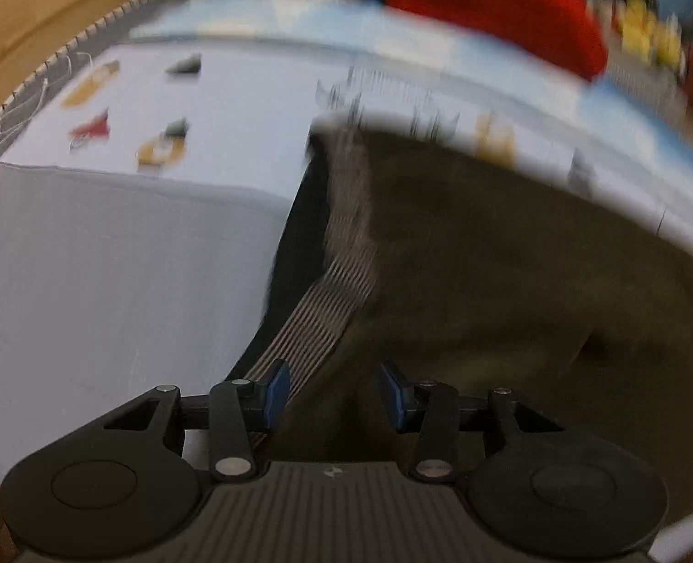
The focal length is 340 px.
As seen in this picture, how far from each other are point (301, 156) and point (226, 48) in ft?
0.949

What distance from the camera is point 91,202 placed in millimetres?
271

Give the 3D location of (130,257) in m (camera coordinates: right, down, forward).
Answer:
(-0.187, -0.022, 0.253)

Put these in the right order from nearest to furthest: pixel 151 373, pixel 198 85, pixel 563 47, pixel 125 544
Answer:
pixel 125 544 → pixel 151 373 → pixel 198 85 → pixel 563 47

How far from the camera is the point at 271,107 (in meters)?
0.358

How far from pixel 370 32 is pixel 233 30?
0.234 m

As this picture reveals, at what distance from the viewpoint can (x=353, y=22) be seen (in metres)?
0.496

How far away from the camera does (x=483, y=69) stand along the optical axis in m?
0.483

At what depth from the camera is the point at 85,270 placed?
241 millimetres

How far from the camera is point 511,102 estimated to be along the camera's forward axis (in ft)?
1.495

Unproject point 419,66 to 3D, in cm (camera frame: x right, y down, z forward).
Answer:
(11.6, -33.3, 44.8)

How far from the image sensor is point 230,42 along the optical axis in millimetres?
429

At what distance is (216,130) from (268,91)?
0.094m

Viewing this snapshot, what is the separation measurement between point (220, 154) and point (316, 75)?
7.52 inches

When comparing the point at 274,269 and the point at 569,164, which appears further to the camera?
the point at 569,164

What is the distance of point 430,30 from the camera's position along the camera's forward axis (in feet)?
1.754

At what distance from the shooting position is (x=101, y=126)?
1.043 ft

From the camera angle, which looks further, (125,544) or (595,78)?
(595,78)

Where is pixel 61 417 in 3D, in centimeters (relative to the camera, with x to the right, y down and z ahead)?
(-22.6, 10.8, 18.5)

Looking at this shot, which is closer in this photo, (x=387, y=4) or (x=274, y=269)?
(x=274, y=269)

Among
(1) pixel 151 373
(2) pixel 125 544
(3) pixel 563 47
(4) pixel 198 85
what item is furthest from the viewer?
(3) pixel 563 47

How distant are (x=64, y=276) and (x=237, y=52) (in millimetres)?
401

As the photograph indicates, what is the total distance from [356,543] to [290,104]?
0.414m
